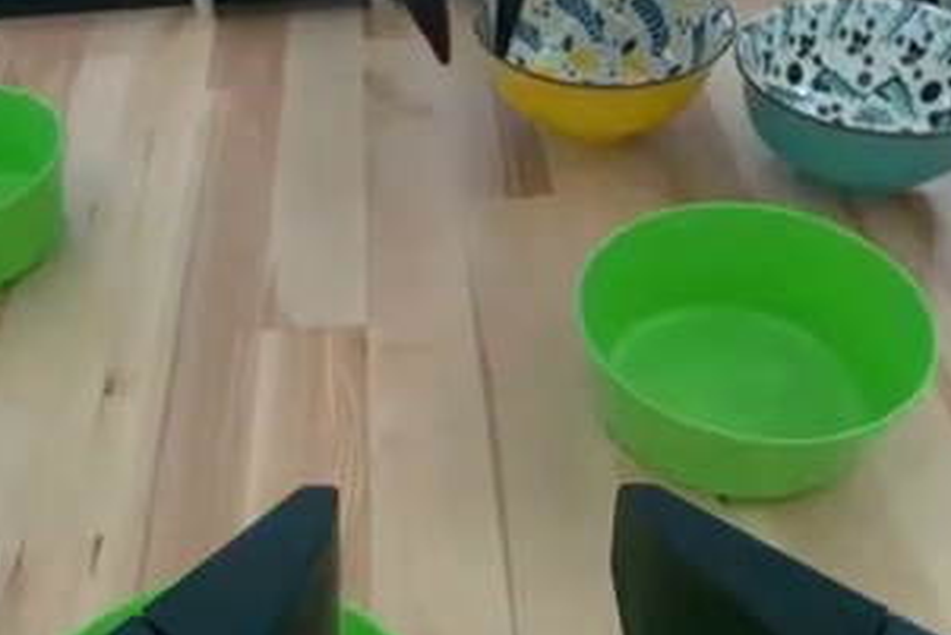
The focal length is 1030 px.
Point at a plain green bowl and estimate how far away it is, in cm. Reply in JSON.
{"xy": [756, 330], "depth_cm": 40.3}
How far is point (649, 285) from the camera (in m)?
0.400
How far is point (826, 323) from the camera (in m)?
0.388
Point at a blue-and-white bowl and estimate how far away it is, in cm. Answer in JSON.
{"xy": [883, 80], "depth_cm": 48.6}
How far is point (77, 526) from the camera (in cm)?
35.8
